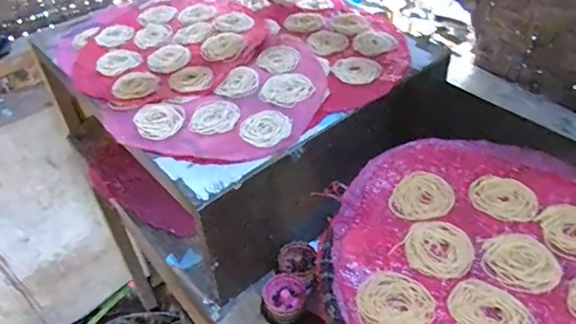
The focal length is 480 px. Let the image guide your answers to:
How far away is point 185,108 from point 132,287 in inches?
41.08

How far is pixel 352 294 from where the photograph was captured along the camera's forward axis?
496 mm

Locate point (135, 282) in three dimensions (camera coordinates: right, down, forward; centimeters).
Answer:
(-50.1, 39.5, 157.4)

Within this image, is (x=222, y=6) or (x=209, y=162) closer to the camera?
(x=209, y=162)

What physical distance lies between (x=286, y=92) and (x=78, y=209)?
843mm

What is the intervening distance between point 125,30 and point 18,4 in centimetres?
43.7

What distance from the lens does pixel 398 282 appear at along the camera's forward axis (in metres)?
0.505

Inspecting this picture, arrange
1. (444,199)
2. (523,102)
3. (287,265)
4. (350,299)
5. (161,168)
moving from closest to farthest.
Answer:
(350,299) < (444,199) < (161,168) < (287,265) < (523,102)

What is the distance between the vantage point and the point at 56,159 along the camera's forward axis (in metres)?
1.205

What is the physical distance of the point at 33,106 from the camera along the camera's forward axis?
3.702ft

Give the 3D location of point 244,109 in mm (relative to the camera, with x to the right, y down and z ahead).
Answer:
(-65, -79, 727)

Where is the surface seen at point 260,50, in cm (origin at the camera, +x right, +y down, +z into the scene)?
(-4.7, -19.1, 82.5)

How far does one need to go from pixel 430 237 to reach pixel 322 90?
0.972 ft

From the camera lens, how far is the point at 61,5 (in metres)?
1.198

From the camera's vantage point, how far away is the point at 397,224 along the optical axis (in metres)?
0.562

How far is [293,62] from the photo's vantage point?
2.595ft

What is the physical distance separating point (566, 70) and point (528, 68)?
0.074 metres

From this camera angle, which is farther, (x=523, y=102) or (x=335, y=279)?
(x=523, y=102)

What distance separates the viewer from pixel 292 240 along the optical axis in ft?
2.545

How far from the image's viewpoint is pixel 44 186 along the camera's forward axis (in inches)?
47.74

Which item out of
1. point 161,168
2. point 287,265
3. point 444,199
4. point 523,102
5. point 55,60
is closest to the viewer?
point 444,199

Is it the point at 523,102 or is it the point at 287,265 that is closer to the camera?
the point at 287,265

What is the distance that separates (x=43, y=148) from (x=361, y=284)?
966mm
